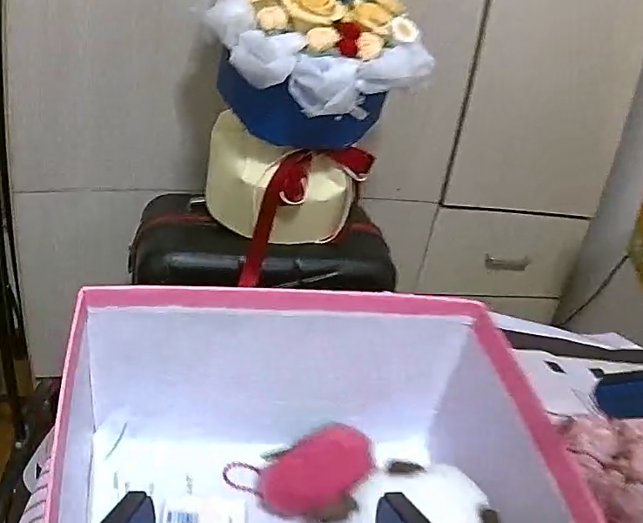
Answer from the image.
Say the depth of the white plush toy at <451, 504>. [inches]
Answer:
approx. 10.4 inches
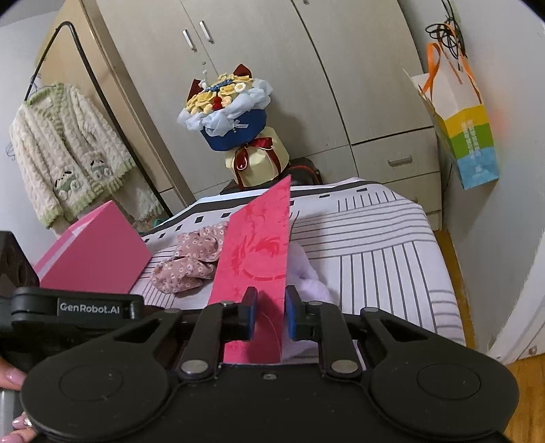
Say the depth of the pink box at <92, 252>. [inches]
Answer:
approx. 10.8 inches
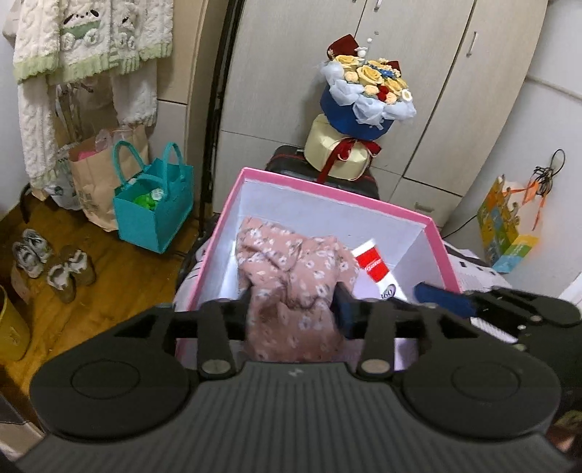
Say the depth of the pink box at <331, 194>. [inches]
Answer:
approx. 10.2 inches
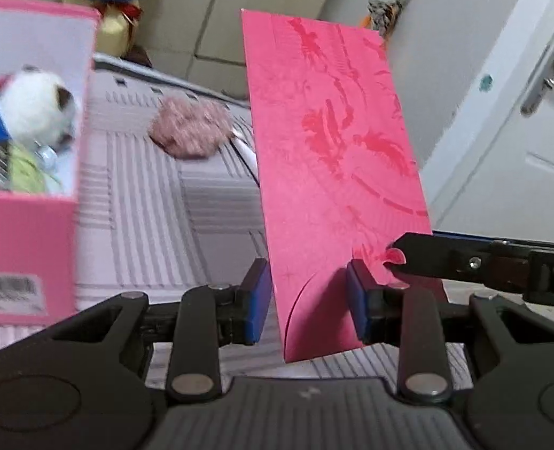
Say the depth of the red envelope at <334, 144>. [inches]
Answer:
approx. 7.2 inches
